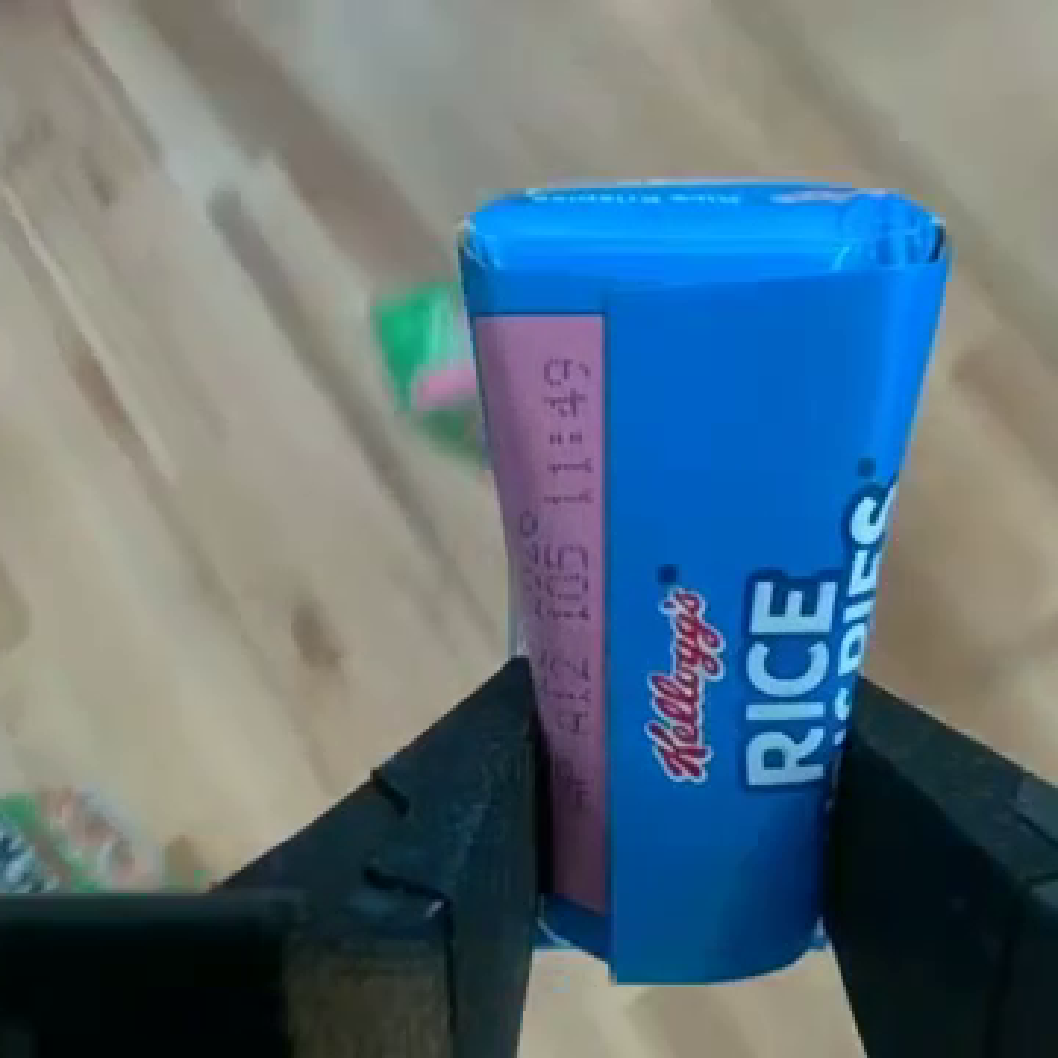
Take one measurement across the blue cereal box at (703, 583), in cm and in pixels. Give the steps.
Physical size ≈ 7.0 cm
Edges: (703, 186), (703, 980)
Size in pixels = 980 − 186 = 794 px
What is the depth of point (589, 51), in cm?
45.3
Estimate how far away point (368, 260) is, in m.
0.458
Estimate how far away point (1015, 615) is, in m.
0.373
